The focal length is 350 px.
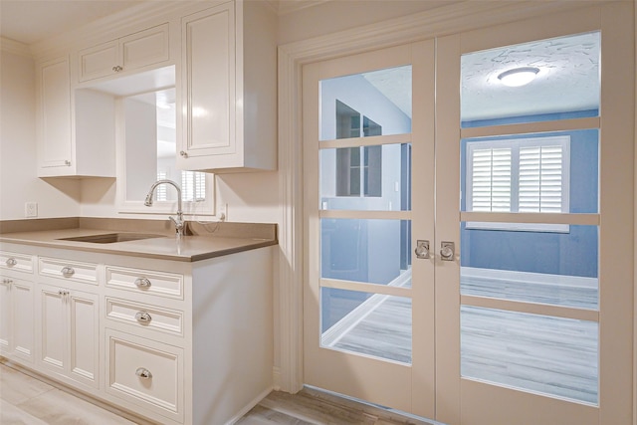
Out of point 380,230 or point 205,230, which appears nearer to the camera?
point 380,230

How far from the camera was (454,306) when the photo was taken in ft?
5.86

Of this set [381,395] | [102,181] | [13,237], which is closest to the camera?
[381,395]

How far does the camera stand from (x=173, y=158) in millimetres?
2680

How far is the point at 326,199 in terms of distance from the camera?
213 centimetres

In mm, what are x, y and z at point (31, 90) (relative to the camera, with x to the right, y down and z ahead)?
(-2288, -975, 2814)

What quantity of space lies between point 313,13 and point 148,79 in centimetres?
119

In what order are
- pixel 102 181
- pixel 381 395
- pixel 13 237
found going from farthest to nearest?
pixel 102 181, pixel 13 237, pixel 381 395

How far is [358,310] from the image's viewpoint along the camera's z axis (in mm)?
2072

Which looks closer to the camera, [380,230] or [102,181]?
[380,230]

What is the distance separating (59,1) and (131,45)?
464mm

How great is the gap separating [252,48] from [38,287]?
196cm

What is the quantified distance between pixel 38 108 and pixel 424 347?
10.9 feet

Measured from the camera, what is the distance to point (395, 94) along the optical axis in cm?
194

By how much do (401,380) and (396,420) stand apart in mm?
195

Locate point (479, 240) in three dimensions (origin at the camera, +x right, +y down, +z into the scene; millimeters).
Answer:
(801, 139, 1760)

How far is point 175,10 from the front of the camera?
2.10 m

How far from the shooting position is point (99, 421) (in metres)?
1.82

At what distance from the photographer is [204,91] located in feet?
6.63

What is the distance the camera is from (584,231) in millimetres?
1566

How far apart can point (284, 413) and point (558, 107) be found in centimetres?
205

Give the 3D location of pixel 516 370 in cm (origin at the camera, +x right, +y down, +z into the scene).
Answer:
(95, 76, 170)
